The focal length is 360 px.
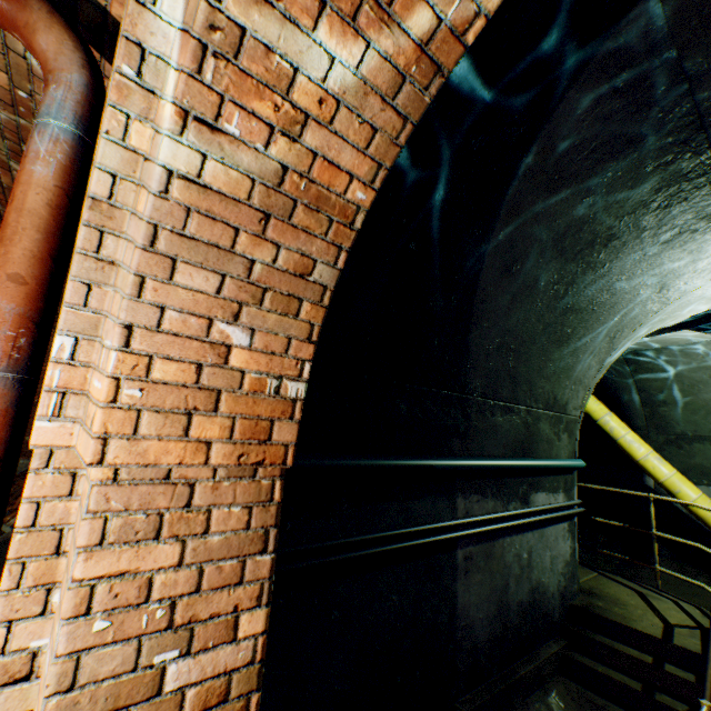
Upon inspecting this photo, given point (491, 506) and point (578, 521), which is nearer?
point (491, 506)

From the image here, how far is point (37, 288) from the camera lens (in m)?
1.32

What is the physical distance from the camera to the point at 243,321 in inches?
51.5

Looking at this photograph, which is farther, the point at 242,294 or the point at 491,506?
the point at 491,506

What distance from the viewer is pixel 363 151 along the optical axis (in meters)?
1.25

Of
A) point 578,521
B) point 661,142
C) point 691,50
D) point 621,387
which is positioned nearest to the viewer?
point 691,50

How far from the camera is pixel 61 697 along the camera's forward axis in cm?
99

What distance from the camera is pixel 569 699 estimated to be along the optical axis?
3.46 metres

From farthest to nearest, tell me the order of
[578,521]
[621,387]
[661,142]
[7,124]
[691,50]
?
[578,521]
[621,387]
[7,124]
[661,142]
[691,50]

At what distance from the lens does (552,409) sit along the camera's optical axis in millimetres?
4340

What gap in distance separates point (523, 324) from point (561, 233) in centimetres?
90

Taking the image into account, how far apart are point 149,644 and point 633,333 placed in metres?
5.61

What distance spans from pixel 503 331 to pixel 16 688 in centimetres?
354

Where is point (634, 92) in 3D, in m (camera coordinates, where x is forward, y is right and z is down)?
(2.01, 1.58, -1.48)

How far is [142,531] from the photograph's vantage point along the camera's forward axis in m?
1.15

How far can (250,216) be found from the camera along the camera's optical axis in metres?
1.20

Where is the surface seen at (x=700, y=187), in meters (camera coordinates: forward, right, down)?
(2.70, 2.62, -1.28)

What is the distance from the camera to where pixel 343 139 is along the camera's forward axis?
3.92 ft

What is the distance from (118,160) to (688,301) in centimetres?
581

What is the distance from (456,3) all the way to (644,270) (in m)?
3.68

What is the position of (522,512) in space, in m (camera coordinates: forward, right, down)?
(3.67, 1.73, 1.62)

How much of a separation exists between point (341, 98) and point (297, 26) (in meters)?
0.21

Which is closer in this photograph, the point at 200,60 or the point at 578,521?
the point at 200,60
